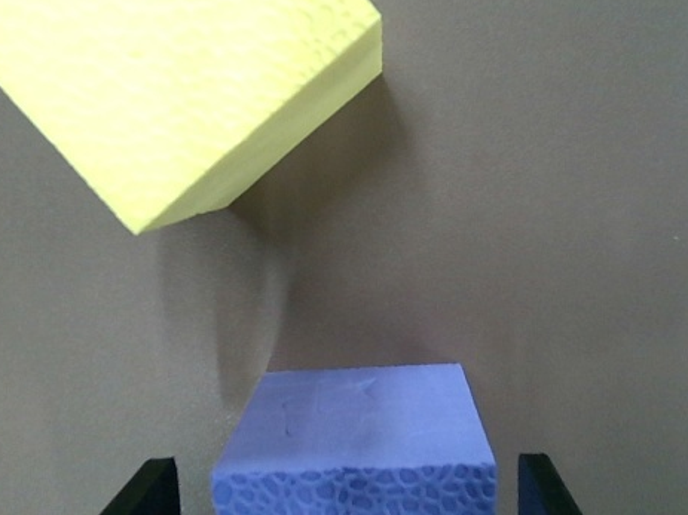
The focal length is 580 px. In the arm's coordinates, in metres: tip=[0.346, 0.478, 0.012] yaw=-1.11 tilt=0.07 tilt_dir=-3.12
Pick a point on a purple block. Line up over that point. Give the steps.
Purple block: pixel (351, 491)
Going straight down, the gripper lands at: (348, 465)
Gap right in the picture ≈ 0.004 m
Gap up in the picture ≈ 0.020 m (as if seen from straight overhead; perspective puts the point's pixel below the landing spot)
Picture right, in the arm's axes = (cos(yaw), sin(yaw)) = (cos(-1.11), sin(-1.11)) = (0.445, -0.896)
Picture up, in the arm's axes = (-sin(yaw), cos(yaw)) = (0.896, 0.445)
Move = gap right × picture right + gap up × picture up = 0.004 × (0.445, -0.896) + 0.020 × (0.896, 0.445) = (0.020, 0.005) m
New position = tip + move = (0.346, 0.478) + (0.020, 0.005) = (0.366, 0.483) m
Length of the move = √(0.020² + 0.005²) = 0.021 m
Lined up before moving (within 0.02 m)? 0.021 ≥ 0.02, so no
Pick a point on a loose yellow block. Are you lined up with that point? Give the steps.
Loose yellow block: pixel (162, 45)
Going straight down, the gripper lands at: (348, 465)
Gap right in the picture ≈ -0.026 m
Gap up in the picture ≈ 0.107 m
Picture right, in the arm's axes = (cos(yaw), sin(yaw)) = (cos(-1.11), sin(-1.11)) = (0.445, -0.896)
Picture up, in the arm's axes = (-sin(yaw), cos(yaw)) = (0.896, 0.445)
Move = gap right × picture right + gap up × picture up = -0.026 × (0.445, -0.896) + 0.107 × (0.896, 0.445) = (0.084, 0.071) m
New position = tip + move = (0.346, 0.478) + (0.084, 0.071) = (0.430, 0.549) m
Length of the move = √(0.084² + 0.071²) = 0.110 m
Lined up (within 0.02 m)? 0.110 ≥ 0.02, so no
